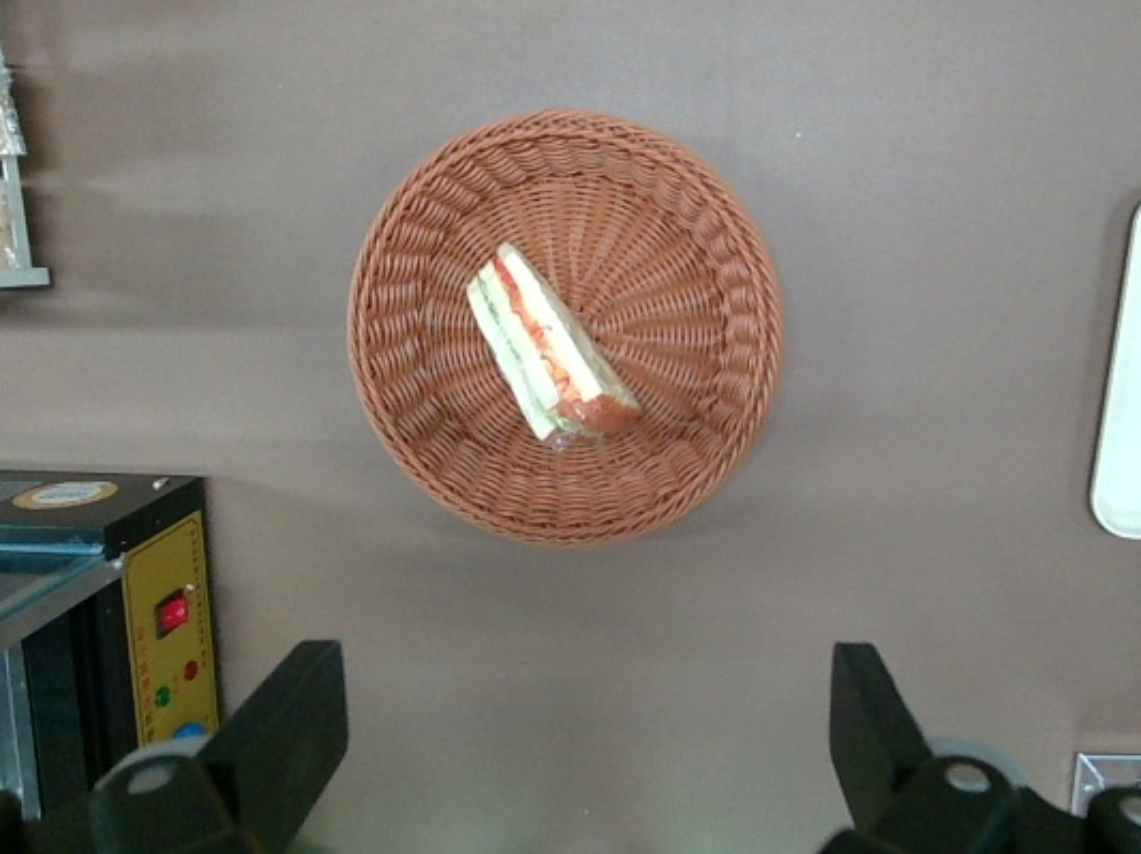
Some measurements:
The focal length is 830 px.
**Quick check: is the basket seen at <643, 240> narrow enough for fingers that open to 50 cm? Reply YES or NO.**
YES

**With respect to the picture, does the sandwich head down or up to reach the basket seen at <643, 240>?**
Up

